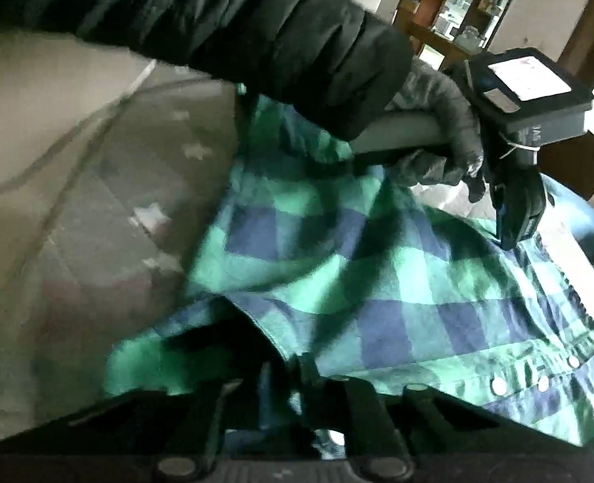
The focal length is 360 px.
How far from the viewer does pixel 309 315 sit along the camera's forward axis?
0.659 ft

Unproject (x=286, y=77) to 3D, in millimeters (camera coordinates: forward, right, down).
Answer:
(214, -6, -106)

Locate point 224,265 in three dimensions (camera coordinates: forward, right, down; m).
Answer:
(0.212, -0.043, 0.014)

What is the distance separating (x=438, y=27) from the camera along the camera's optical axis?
3911mm

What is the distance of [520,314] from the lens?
273mm

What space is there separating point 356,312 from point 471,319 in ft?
0.353

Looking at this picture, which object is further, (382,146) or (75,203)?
(382,146)

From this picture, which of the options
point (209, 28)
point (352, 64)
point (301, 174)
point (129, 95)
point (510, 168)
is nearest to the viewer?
point (209, 28)

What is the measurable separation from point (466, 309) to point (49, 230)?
30.5cm

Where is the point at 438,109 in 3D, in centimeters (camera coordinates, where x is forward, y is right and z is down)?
(23.3, 10.1, -9.7)

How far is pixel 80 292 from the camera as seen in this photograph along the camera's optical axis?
17.4 centimetres

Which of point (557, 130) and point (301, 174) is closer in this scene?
point (557, 130)

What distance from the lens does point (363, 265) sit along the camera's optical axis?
23.7 cm

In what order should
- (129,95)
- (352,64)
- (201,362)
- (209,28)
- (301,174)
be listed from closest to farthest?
(201,362) < (209,28) < (352,64) < (301,174) < (129,95)

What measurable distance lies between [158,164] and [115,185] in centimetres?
4.4

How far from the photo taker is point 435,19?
3830mm

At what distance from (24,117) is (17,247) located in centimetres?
19.3

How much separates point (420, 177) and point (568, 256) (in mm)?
383

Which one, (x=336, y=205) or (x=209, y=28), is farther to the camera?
(x=336, y=205)

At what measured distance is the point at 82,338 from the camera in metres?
0.156

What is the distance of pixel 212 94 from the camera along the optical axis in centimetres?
39.7

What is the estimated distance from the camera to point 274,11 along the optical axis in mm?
182

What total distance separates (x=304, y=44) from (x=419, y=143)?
0.109 metres
